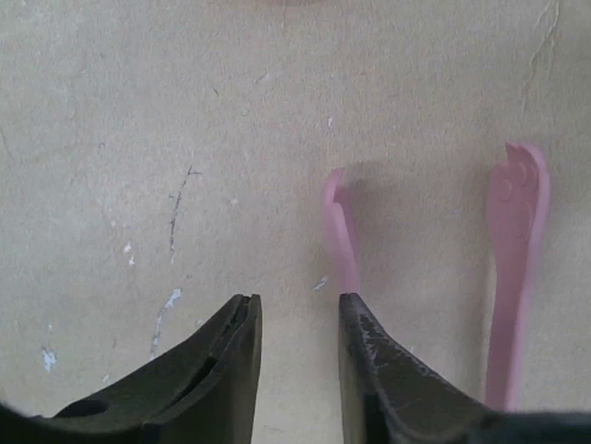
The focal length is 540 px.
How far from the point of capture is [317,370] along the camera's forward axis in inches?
8.05

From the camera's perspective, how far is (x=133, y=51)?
0.193 metres

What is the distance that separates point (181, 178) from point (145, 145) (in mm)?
17

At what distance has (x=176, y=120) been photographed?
7.70 inches

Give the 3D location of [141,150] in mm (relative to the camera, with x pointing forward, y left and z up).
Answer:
(198, 55, 26)

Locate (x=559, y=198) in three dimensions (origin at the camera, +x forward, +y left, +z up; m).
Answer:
(0.191, -0.097, 0.009)

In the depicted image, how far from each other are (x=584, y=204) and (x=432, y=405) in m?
0.149

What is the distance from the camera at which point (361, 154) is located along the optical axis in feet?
0.634

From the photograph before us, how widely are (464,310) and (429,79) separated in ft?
0.282

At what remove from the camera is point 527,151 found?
0.185 meters

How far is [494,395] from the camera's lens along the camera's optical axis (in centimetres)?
20.0

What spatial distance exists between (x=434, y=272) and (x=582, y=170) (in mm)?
65

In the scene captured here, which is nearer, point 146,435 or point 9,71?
point 146,435

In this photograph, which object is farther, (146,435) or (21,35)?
(21,35)

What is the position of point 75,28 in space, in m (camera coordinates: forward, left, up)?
(0.193, 0.078, 0.069)

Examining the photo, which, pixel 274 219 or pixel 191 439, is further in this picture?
pixel 274 219

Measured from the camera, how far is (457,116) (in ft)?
0.621

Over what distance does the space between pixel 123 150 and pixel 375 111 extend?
9.2cm

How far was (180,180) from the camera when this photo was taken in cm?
19.8

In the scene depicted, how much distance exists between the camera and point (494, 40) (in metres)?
0.185

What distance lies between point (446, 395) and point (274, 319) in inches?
5.04
